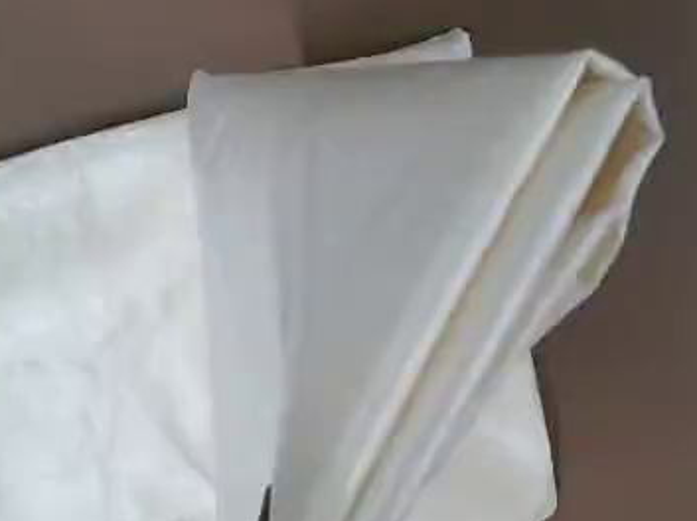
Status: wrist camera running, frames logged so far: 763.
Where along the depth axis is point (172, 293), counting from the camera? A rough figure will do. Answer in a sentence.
Point (172, 293) sits 373 mm from the camera.
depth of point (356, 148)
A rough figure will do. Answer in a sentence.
Relative to the camera, point (356, 148) sits at a depth of 152 mm.
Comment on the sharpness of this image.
The image is somewhat soft, with fine detail in the material looking smeared.
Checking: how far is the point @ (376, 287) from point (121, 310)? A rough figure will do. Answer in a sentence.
The point @ (376, 287) and point (121, 310) sit about 266 mm from each other.
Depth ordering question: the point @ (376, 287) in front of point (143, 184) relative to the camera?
Yes
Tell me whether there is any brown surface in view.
Yes, a brown surface is visible around the pale material.
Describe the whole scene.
A white or cream sheet of fabric-like material lies on a plain brown surface. Part of it is folded over into several layers that fan out toward the upper right, while a flatter section stretches off to the left.
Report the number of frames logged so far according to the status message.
The status message says 763 frames have been logged so far.
